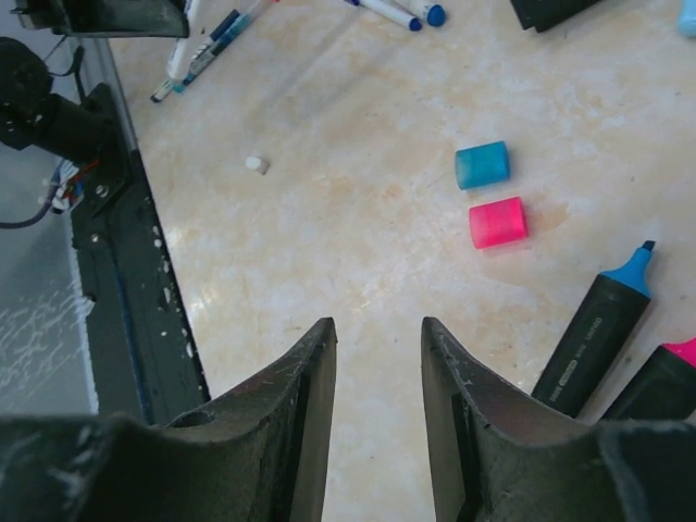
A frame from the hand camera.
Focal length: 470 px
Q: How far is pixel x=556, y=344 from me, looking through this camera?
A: ~24.2 cm
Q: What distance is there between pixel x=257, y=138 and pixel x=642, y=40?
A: ~30.9 cm
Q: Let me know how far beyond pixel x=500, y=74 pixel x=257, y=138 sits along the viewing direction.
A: ~12.5 cm
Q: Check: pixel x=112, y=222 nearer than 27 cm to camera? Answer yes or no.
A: No
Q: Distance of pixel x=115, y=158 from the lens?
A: ~55.1 cm
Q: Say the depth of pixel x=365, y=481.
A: ~28.2 cm
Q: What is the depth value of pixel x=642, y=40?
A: ~26.1 cm
